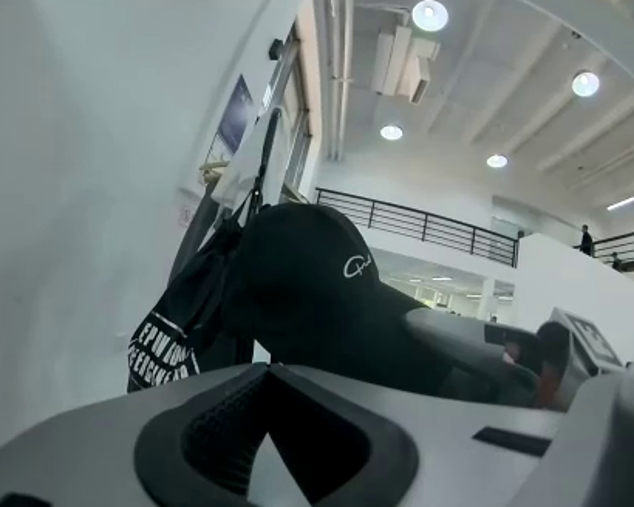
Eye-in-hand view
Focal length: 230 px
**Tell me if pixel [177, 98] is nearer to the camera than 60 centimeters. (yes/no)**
no

